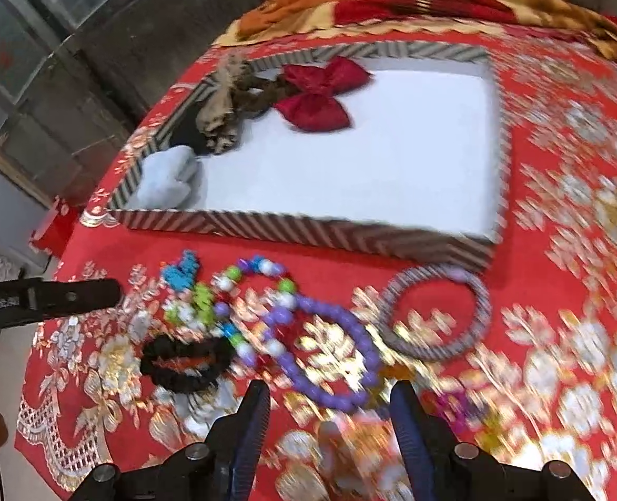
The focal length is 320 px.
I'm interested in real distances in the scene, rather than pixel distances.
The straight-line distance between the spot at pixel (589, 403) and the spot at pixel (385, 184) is 19 centimetres.
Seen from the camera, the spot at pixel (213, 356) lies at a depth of 18 centimetres.
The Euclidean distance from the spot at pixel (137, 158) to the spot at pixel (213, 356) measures 24 centimetres.
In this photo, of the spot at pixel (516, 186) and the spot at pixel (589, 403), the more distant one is the spot at pixel (516, 186).
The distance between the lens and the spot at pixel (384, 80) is 29 centimetres.
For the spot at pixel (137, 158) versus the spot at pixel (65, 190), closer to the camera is the spot at pixel (137, 158).
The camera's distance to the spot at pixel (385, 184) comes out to 22 centimetres.
